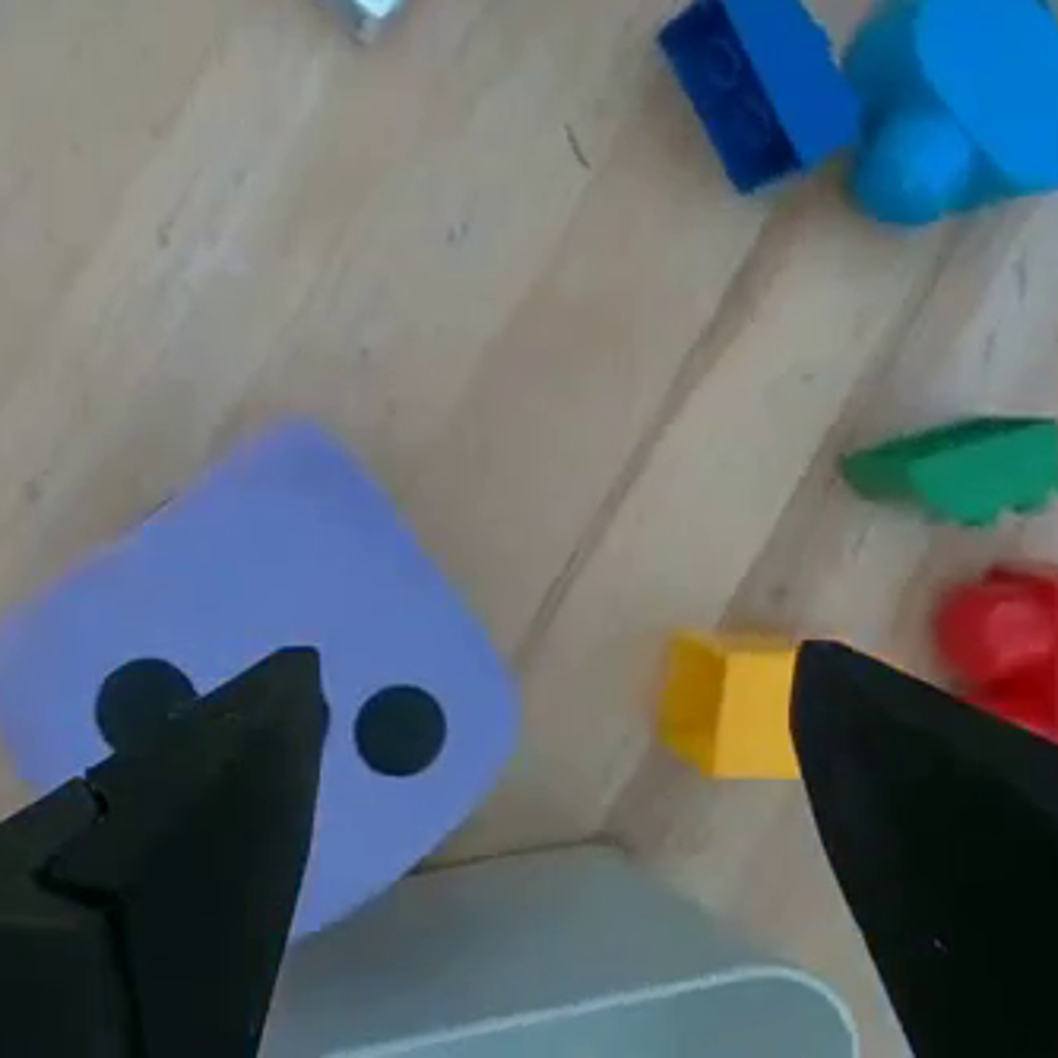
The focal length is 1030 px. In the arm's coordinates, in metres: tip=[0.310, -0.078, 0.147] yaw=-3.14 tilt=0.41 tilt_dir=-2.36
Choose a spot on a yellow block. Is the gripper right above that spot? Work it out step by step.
Yellow block: at (723, 711)
Spot straight below the gripper: (393, 583)
Error right in the image ≈ 0.093 m
Error up in the image ≈ -0.042 m
Image right, in the arm's axes = (cos(yaw), sin(yaw)) = (cos(-3.14), sin(-3.14)) = (-1.000, -0.002)
Image up, in the arm's axes = (-sin(yaw), cos(yaw)) = (0.002, -1.000)
Move = error right × image right + error up × image up = 0.093 × (-1.000, -0.002) + (-0.042) × (0.002, -1.000) = (-0.093, 0.042) m
Target = tip + move = (0.310, -0.078) + (-0.093, 0.042) = (0.217, -0.036) m
Distance to move = √((-0.093)² + 0.042²) = 0.102 m
Lined up (within 0.02 m)? 0.102 ≥ 0.02, so no
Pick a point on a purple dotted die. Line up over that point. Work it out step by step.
Purple dotted die: at (274, 562)
Spot straight below the gripper: (393, 583)
Error right in the image ≈ -0.021 m
Error up in the image ≈ 0.005 m
Image right, in the arm's axes = (cos(yaw), sin(yaw)) = (cos(-3.14), sin(-3.14)) = (-1.000, -0.002)
Image up, in the arm's axes = (-sin(yaw), cos(yaw)) = (0.002, -1.000)
Move = error right × image right + error up × image up = -0.021 × (-1.000, -0.002) + 0.005 × (0.002, -1.000) = (0.021, -0.005) m
Target = tip + move = (0.310, -0.078) + (0.021, -0.005) = (0.331, -0.083) m
Distance to move = √(0.021² + (-0.005)²) = 0.022 m
Lined up already (within 0.02 m)? 0.022 ≥ 0.02, so no
